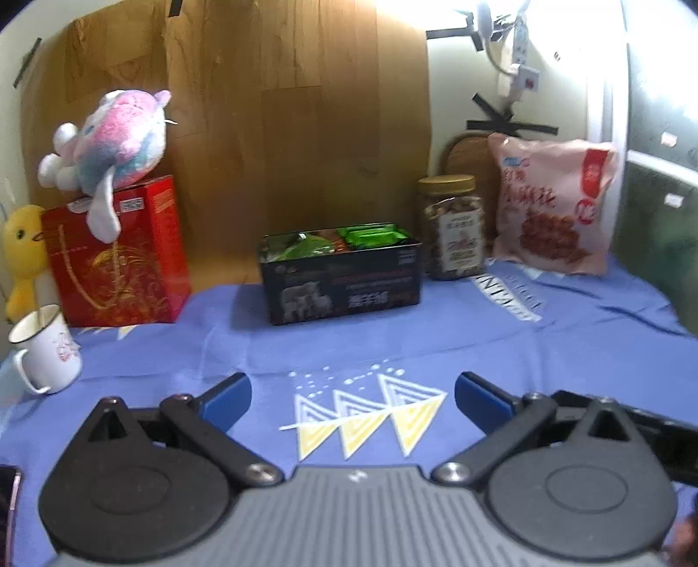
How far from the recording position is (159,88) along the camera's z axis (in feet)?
1.198

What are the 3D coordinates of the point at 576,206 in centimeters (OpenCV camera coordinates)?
(34.3, -14.6, 41.0)

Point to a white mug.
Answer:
[46,349]

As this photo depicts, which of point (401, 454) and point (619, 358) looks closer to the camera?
point (401, 454)

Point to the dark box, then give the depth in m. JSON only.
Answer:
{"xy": [345, 284], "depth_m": 0.388}

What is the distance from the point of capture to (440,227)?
451 mm

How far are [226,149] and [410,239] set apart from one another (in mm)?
301

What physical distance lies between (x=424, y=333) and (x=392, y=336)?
37 mm

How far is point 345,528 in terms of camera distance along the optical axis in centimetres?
4.5

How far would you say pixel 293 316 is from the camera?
0.390m

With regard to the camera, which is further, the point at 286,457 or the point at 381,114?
the point at 381,114

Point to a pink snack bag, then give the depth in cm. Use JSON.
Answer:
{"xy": [554, 201], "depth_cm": 42.8}

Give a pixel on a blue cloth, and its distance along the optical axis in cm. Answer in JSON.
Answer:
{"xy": [436, 336], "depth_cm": 35.4}

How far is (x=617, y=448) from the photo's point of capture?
2.07 inches

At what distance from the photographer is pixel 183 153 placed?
411mm

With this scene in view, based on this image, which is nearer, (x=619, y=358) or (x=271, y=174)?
(x=619, y=358)

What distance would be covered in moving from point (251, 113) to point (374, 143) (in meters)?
0.193

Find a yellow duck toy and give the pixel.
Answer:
(22, 257)

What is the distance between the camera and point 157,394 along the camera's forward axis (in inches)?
10.89

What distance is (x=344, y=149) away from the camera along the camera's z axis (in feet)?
1.494

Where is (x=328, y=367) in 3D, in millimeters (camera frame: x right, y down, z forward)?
(-29, 66, 317)

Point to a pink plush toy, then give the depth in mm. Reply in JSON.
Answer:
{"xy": [114, 144], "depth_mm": 289}

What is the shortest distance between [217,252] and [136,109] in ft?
0.880
